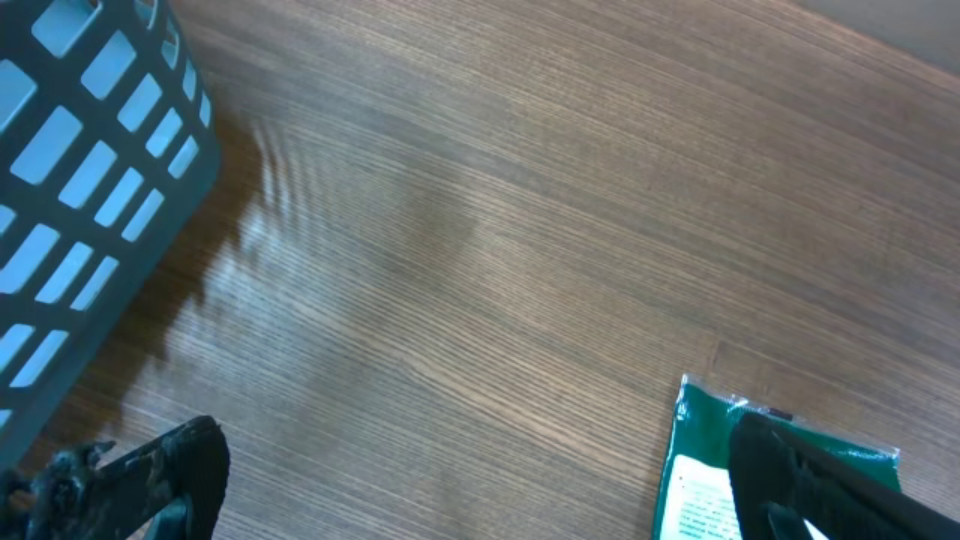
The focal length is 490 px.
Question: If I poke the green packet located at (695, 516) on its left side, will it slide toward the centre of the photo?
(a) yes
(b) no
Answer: b

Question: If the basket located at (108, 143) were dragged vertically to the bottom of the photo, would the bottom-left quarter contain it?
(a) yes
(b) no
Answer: a

